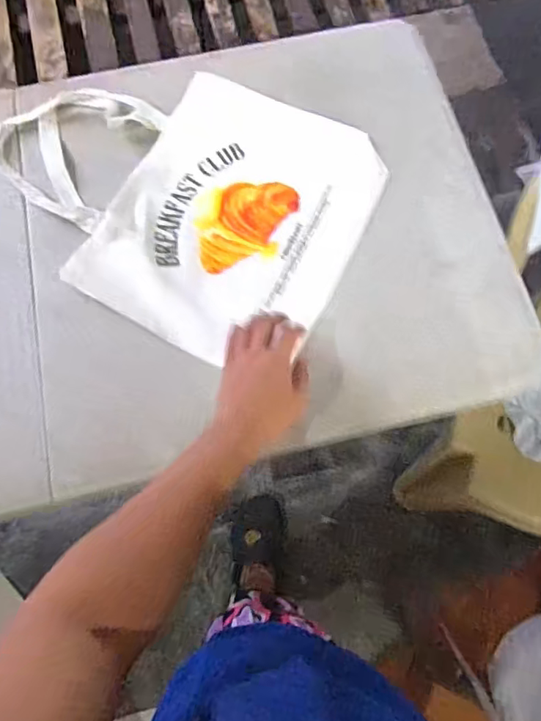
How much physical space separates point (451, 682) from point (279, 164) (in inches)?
47.73

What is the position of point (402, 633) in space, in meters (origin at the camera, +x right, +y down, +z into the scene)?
(0.321, 0.664, 1.301)

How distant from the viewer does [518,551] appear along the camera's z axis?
1.257m

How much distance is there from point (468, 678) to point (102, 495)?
1071 mm

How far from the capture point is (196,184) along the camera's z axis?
75.2 centimetres

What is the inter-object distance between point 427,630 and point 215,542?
55.7 cm

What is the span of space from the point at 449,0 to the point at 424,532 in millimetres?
1944

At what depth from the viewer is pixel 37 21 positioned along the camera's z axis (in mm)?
2074

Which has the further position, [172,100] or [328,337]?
[172,100]

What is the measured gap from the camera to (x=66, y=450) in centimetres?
65.3

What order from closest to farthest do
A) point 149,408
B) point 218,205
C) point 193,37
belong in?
point 149,408, point 218,205, point 193,37

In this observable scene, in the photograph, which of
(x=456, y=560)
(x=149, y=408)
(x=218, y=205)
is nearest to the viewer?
(x=149, y=408)

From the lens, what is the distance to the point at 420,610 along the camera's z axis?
4.278ft

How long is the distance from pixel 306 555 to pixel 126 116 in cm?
103.0

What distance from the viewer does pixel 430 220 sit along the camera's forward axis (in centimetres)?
71.7

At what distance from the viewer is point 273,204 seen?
29.02 inches

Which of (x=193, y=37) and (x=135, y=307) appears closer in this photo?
(x=135, y=307)

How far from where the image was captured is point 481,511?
0.933 metres

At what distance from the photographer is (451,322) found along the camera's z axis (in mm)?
675

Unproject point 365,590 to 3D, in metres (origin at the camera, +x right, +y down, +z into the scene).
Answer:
(0.236, 0.570, 1.330)

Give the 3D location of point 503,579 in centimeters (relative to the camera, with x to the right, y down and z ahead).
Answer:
(55.8, 52.2, 125.8)

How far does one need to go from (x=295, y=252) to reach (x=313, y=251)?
0.024 meters
